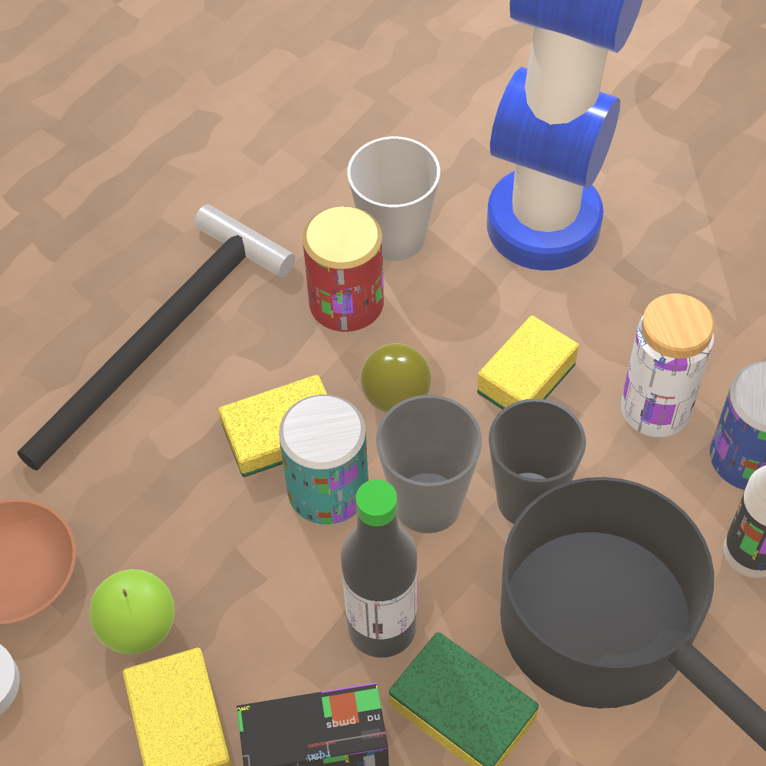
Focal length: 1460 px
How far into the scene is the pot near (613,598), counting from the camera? approx. 1.26 metres
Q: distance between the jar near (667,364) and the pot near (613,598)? approx. 0.21 metres
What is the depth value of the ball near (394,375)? approx. 1.32 metres
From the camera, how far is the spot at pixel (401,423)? approx. 1.27 metres
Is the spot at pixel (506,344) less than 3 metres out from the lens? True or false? true
